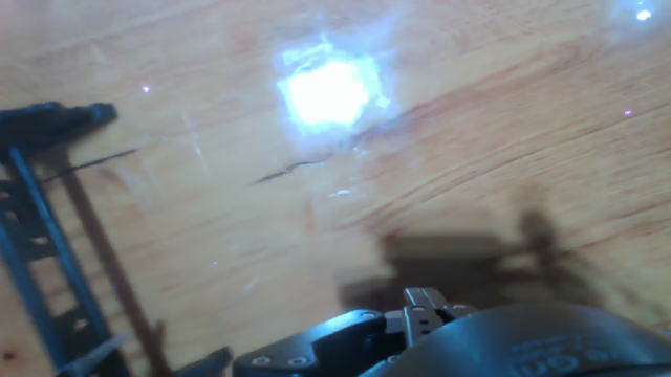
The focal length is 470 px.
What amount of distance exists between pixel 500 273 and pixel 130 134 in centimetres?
35.0

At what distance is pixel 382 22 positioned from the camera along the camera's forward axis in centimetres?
40.9

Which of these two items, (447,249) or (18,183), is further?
(447,249)

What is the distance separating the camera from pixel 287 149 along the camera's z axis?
16.46 inches

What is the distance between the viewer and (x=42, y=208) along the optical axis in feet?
1.16

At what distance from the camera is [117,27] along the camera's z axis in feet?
1.36

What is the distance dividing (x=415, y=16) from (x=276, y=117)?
14.9 cm

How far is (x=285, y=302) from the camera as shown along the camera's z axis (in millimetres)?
428

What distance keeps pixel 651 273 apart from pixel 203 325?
400 millimetres

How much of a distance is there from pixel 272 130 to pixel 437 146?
146mm

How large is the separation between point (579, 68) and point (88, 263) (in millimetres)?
465

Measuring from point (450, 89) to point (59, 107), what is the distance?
0.31 meters

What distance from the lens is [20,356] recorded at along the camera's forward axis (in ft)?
1.45

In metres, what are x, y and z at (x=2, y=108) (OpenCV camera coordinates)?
(-0.303, -0.073, 0.423)

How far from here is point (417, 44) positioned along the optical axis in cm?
40.9

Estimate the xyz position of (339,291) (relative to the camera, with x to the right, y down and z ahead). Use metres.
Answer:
(-0.003, 0.091, 0.426)

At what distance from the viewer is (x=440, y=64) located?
1.344 ft

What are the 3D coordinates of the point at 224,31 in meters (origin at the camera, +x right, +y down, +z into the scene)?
(-0.102, -0.138, 0.413)

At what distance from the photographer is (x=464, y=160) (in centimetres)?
41.4

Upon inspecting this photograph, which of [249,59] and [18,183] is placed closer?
[18,183]

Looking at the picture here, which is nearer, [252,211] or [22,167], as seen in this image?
[22,167]
